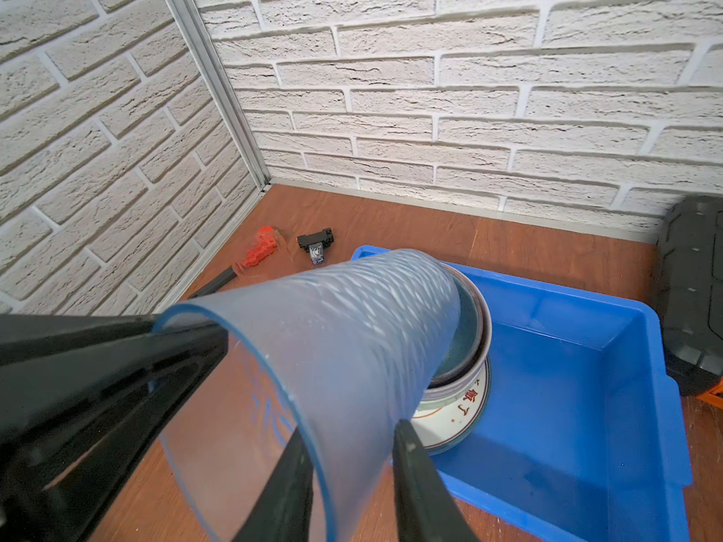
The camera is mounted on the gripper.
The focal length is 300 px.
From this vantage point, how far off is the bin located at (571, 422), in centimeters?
In camera coordinates, the bin located at (571, 422) has a depth of 37.6 centimeters.

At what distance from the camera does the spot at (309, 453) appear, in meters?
In this image, the depth of the spot at (309, 453) is roughly 0.076 meters.

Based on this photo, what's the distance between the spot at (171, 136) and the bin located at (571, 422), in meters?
The direct distance between the spot at (171, 136) and the bin located at (571, 422) works out to 0.814 meters.

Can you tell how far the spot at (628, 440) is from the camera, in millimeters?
The estimated depth of the spot at (628, 440) from the camera is 323 millimeters.

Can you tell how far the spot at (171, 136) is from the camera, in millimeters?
Seen from the camera, the spot at (171, 136) lies at a depth of 613 millimeters.

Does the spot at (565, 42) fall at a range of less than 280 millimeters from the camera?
No

